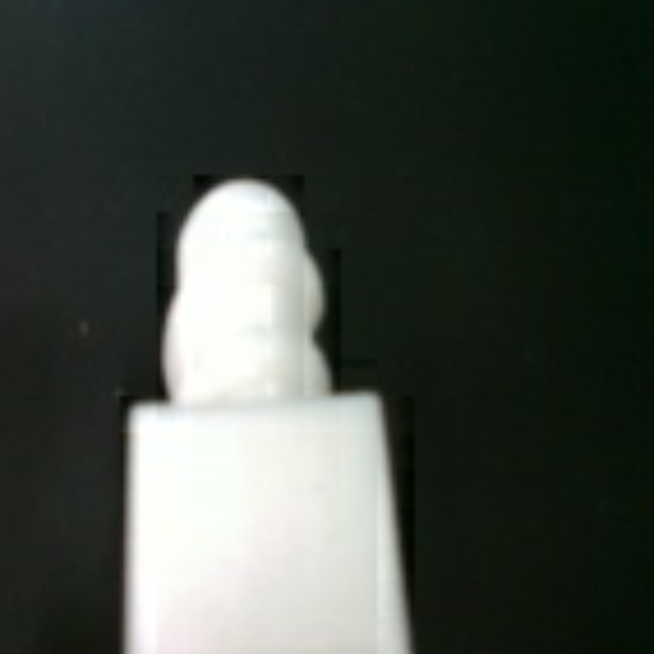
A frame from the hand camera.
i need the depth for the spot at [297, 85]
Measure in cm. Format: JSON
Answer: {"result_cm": 15.1}
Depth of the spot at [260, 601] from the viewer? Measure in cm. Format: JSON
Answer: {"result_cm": 8.0}
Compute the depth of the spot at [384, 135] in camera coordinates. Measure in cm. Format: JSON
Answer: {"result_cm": 14.9}
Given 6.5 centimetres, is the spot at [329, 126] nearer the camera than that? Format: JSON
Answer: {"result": false}
